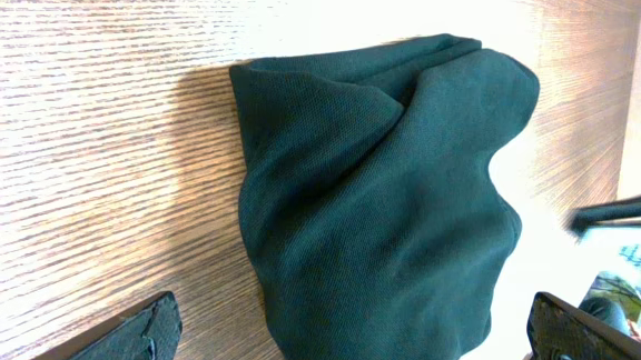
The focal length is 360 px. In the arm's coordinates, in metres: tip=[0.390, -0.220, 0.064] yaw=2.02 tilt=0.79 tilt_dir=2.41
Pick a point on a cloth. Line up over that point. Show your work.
Cloth: pixel (342, 235)
Spot straight below the gripper: (225, 236)
Gap right in the picture: about 0.036 m
Gap up in the picture: about 0.001 m
Picture right, in the arm's axes = (cos(yaw), sin(yaw)) = (cos(2.02), sin(2.02)) = (-0.434, 0.901)
Picture up, in the arm's axes = (-sin(yaw), cos(yaw)) = (-0.901, -0.434)
Move = gap right * picture right + gap up * picture up = 0.036 * (-0.434, 0.901) + 0.001 * (-0.901, -0.434) = (-0.017, 0.032) m
New position = tip + move = (0.390, -0.220) + (-0.017, 0.032) = (0.373, -0.188) m
Length of the move = sqrt((-0.017)^2 + 0.032^2) = 0.036 m
Already lined up (within 0.02 m)? 0.036 >= 0.02, so no
